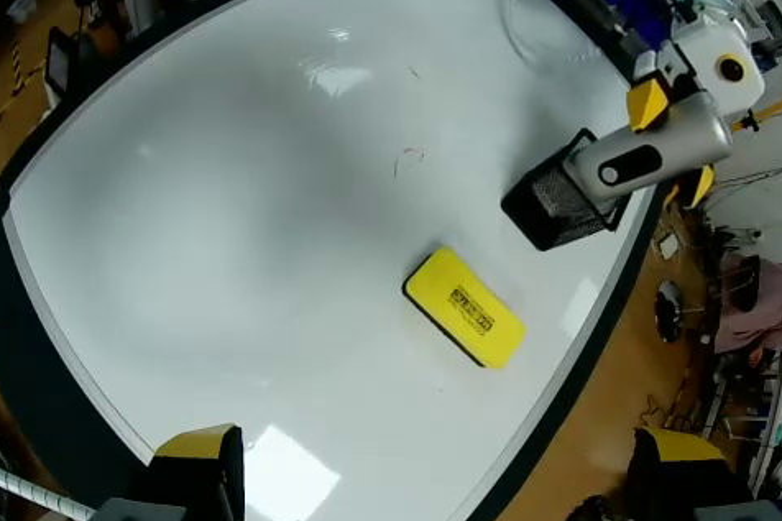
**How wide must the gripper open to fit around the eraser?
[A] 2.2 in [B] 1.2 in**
[A] 2.2 in

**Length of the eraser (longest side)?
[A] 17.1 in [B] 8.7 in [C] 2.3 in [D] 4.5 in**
[D] 4.5 in

